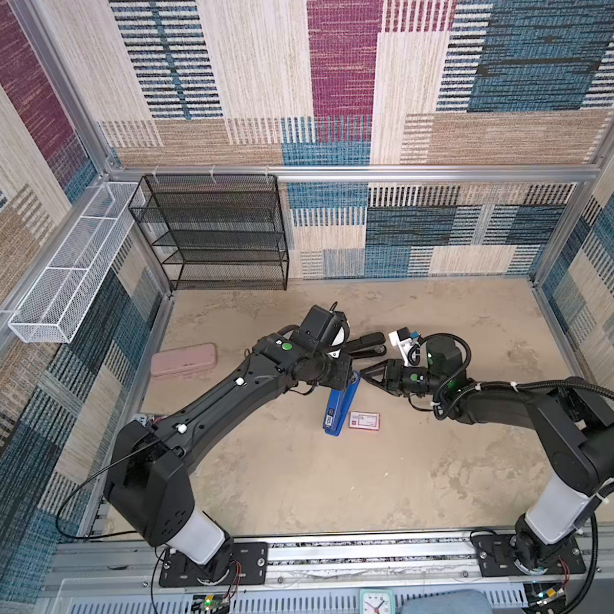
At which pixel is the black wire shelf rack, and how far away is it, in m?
(209, 232), 1.131 m
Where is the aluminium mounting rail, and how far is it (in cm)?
(64, 562), 76.4 cm
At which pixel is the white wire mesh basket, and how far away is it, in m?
(51, 312), 0.708 m
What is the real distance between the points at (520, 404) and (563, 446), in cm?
8.9
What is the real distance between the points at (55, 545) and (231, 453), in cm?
36.1
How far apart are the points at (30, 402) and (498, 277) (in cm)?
127.4
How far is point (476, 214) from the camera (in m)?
1.119
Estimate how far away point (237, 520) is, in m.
0.798
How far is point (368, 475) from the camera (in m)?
0.859
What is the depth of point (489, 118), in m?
0.900
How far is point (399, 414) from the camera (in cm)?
96.6
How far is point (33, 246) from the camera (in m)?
0.733
